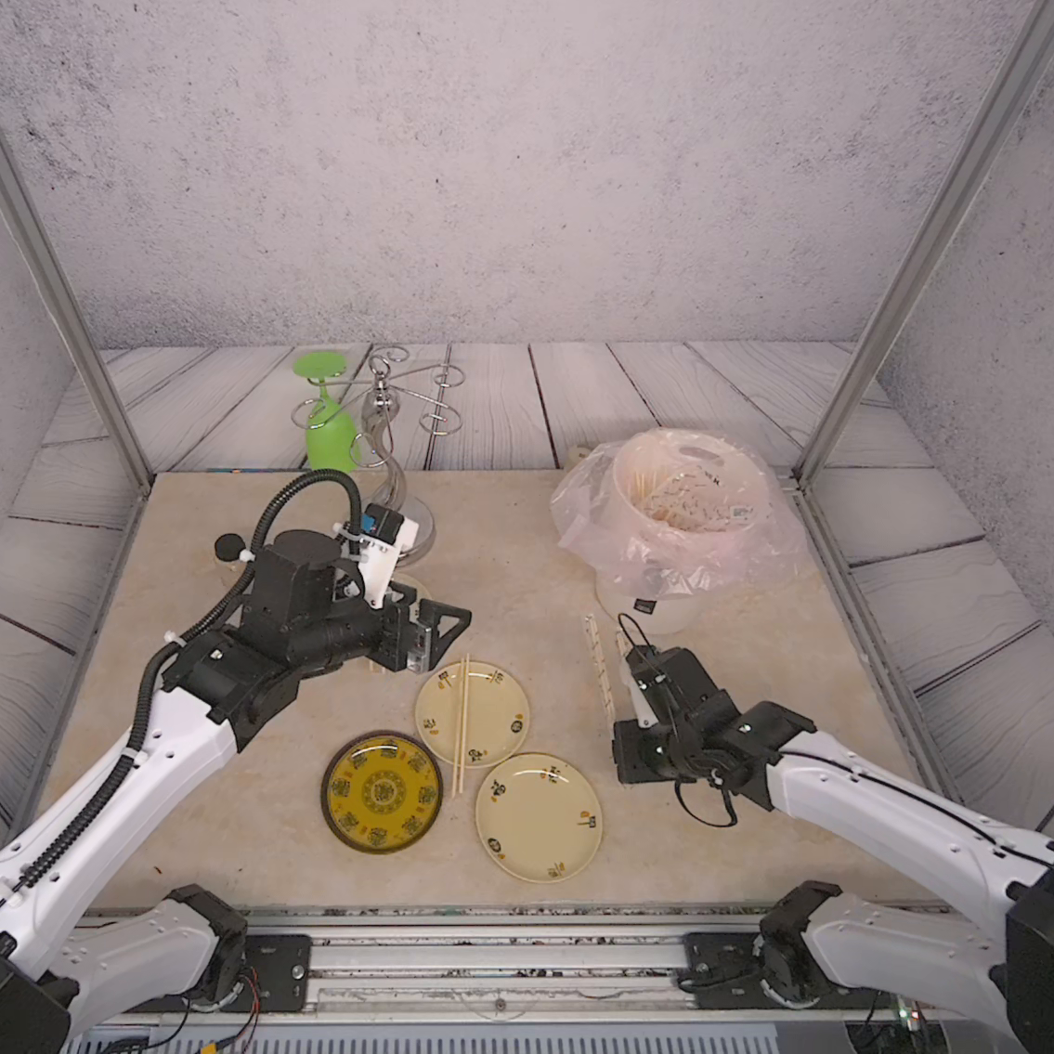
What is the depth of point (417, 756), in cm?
89.6
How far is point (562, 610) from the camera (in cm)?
105.6
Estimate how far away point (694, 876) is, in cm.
81.2
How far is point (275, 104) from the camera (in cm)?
83.2
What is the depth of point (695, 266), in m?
0.987
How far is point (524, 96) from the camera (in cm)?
82.5
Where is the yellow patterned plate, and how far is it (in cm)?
(383, 792), 87.4 cm
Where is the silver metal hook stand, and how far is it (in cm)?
(386, 372), 91.0 cm
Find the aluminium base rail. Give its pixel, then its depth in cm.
(368, 977), 75.7 cm
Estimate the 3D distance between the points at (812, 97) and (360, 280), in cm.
59.9
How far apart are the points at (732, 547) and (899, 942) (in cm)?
41.4
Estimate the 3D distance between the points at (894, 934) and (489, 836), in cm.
40.6
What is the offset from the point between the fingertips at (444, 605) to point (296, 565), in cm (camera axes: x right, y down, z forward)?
-11.7, -5.3, -18.5
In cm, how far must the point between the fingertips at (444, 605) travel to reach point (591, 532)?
25.5
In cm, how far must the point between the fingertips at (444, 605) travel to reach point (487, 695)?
26.3
